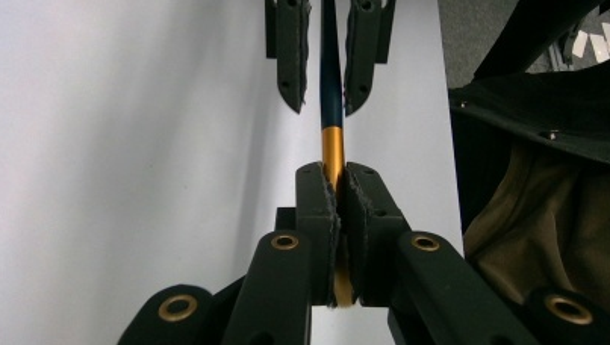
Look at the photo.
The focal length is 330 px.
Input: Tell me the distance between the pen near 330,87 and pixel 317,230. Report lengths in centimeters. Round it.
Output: 5 centimeters
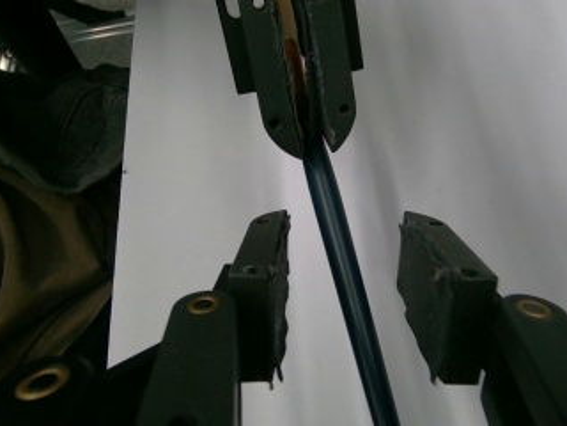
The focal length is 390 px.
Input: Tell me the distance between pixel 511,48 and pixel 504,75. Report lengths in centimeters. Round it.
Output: 2 centimeters
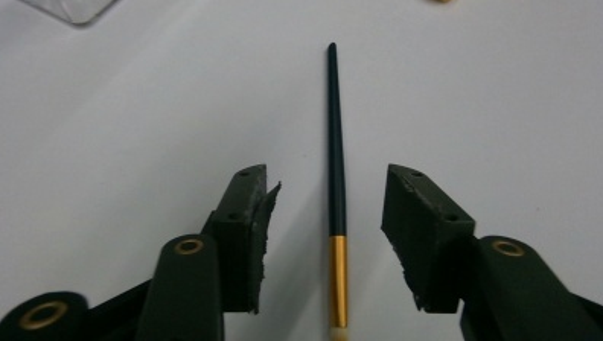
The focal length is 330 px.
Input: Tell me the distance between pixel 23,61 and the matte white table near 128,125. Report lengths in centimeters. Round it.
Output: 7 centimeters
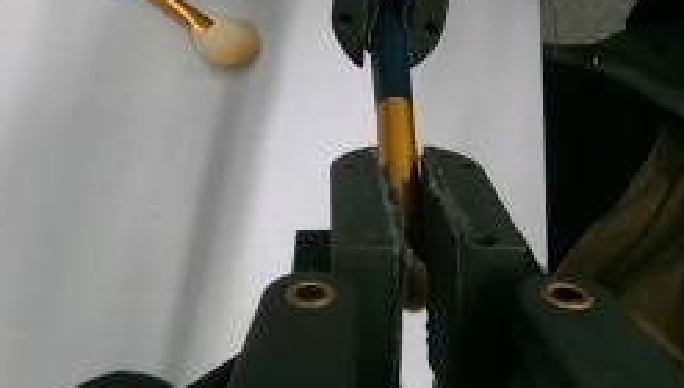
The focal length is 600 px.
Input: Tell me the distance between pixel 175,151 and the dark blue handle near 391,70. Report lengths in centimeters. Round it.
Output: 13 centimeters
